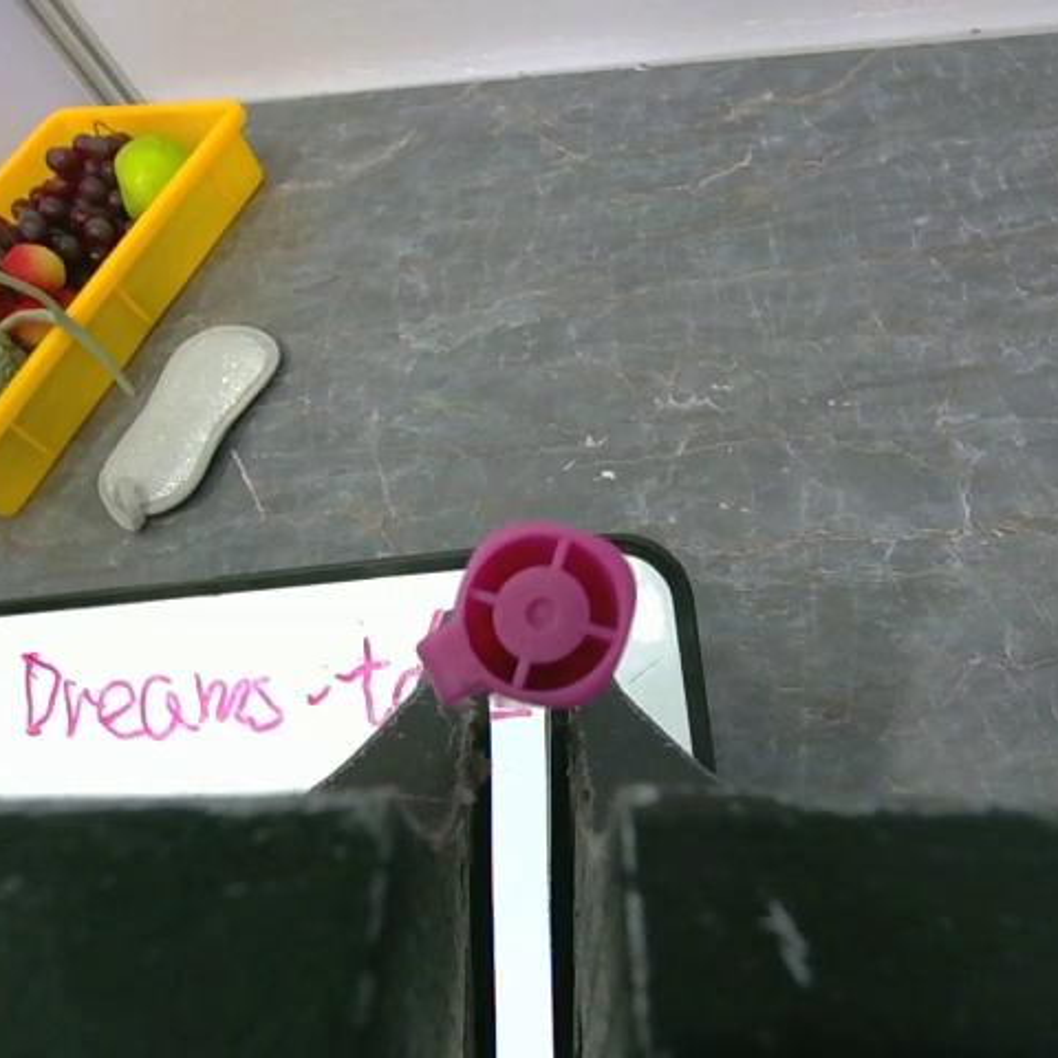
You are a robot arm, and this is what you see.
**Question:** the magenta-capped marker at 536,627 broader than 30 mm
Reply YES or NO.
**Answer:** NO

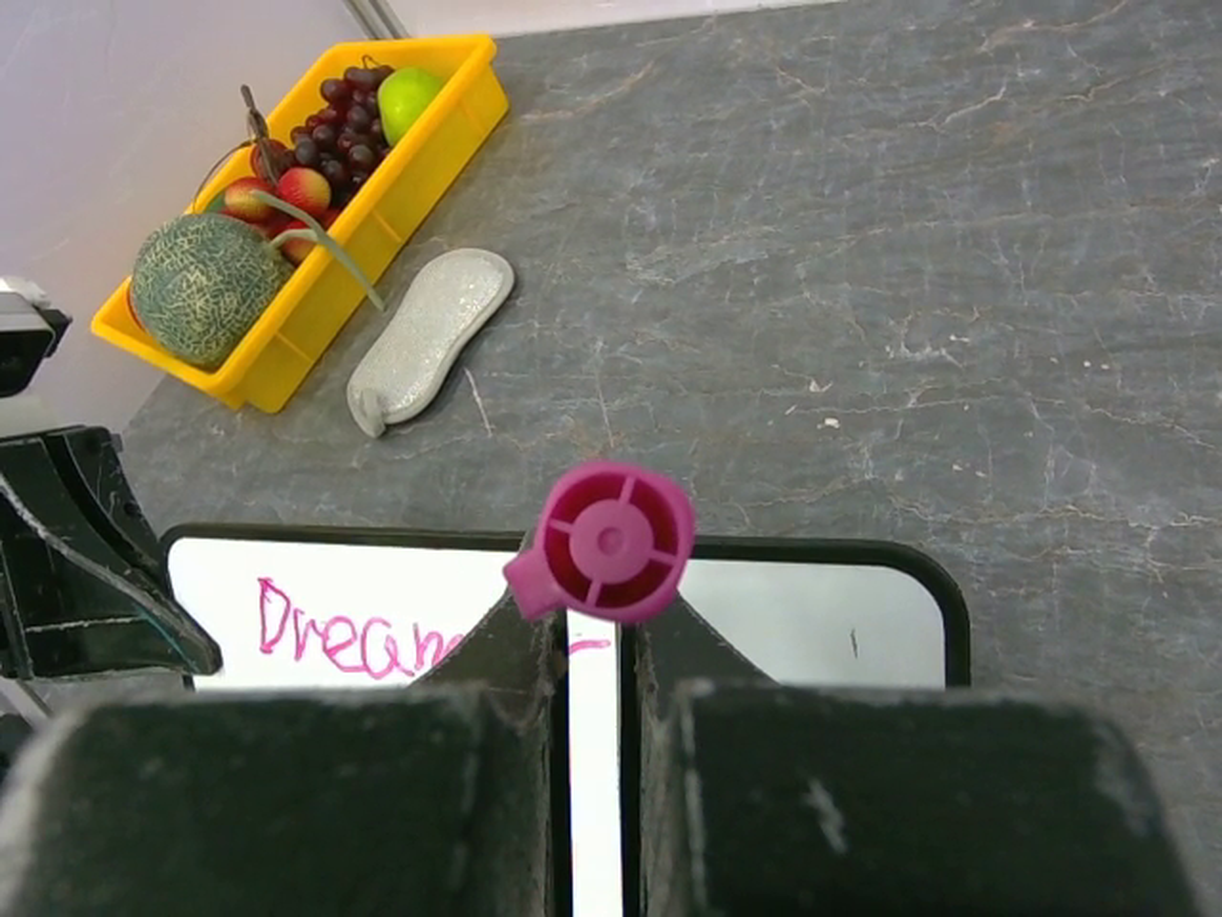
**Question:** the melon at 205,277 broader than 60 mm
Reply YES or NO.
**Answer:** YES

